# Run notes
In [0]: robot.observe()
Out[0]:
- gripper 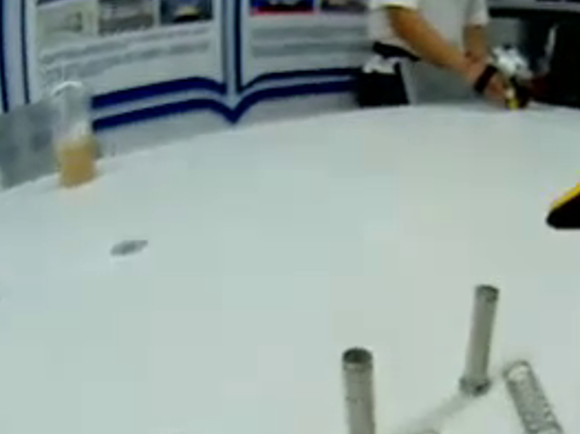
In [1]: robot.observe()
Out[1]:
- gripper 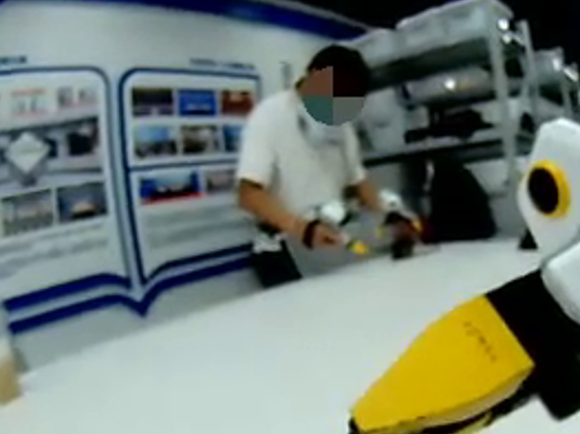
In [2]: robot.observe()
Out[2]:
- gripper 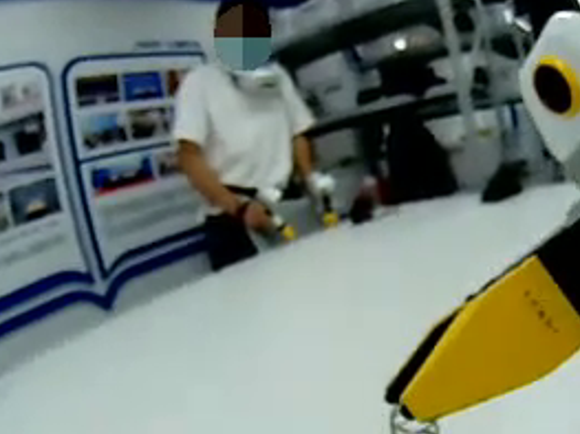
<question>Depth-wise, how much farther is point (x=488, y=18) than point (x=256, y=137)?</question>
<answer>Around 144.8 centimetres.</answer>
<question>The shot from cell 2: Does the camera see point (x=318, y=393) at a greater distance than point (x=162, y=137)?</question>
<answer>Nope.</answer>
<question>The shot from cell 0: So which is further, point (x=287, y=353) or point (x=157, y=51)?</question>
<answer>Point (x=157, y=51).</answer>
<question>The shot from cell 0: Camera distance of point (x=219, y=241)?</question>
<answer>Around 44.1 centimetres.</answer>
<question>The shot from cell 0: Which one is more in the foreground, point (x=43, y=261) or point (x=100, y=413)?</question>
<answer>Point (x=100, y=413).</answer>
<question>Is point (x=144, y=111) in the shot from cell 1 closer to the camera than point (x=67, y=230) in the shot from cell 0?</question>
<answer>Nope.</answer>
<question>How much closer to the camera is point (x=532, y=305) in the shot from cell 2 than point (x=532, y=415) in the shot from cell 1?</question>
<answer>25.2 centimetres.</answer>
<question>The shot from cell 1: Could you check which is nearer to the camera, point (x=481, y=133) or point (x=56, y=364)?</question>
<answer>Point (x=56, y=364).</answer>
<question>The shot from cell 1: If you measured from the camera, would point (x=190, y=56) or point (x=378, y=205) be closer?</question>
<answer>Point (x=378, y=205).</answer>
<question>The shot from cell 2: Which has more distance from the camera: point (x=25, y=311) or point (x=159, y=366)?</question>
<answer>Point (x=25, y=311).</answer>
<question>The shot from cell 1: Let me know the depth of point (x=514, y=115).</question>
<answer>Around 290.7 centimetres.</answer>
